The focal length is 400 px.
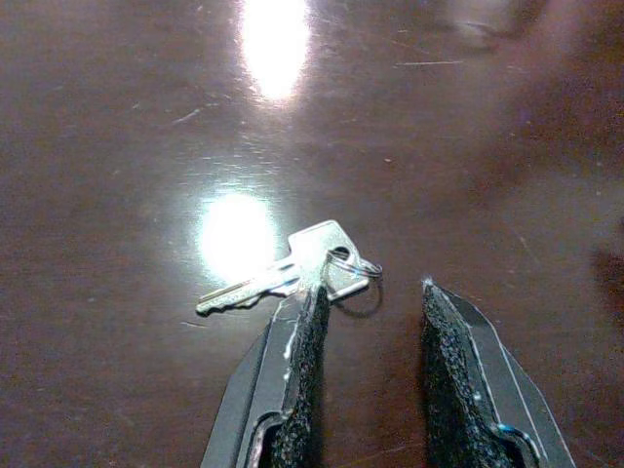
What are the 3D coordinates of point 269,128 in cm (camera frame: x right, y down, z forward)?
(-1.8, -4.1, 15.3)

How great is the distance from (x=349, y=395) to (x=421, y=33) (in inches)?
7.05

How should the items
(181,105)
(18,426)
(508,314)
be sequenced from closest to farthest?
(18,426)
(508,314)
(181,105)

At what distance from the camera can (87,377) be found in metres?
0.098

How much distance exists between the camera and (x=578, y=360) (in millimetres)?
110

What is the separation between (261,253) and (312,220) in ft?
0.068

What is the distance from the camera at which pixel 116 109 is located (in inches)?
5.91

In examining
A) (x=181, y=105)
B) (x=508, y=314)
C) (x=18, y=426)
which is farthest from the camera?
(x=181, y=105)

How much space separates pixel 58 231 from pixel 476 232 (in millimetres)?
132

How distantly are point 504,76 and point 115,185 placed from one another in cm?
17.4

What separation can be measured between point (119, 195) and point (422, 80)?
135mm

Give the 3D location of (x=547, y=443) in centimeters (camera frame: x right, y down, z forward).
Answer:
(3.6, 3.3, 6.1)

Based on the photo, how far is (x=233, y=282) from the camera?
11.6 cm

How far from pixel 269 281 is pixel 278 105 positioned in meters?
0.079

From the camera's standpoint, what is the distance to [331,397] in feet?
0.330

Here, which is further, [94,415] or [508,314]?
[508,314]

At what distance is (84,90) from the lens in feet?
0.506

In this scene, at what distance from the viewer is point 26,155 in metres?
0.134

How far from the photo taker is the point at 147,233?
0.122 meters

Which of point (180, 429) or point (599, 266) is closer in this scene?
point (180, 429)

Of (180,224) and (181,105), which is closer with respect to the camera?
(180,224)

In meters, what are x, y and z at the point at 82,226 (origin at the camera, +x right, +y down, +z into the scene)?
(-0.071, -0.002, 0.121)

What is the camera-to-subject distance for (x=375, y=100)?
0.168 metres
